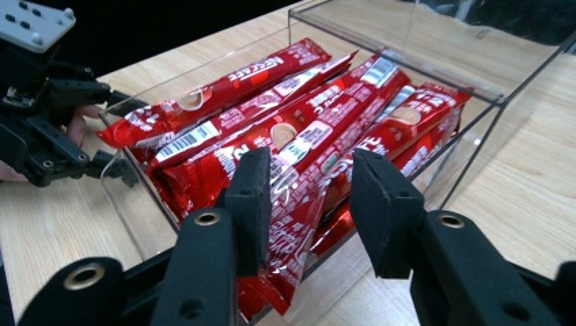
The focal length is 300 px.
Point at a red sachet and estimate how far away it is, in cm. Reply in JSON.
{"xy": [148, 127], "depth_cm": 14.8}
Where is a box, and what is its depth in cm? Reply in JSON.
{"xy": [466, 63], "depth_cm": 31.4}
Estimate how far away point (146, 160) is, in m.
0.147
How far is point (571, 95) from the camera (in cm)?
31.6
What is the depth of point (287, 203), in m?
0.116
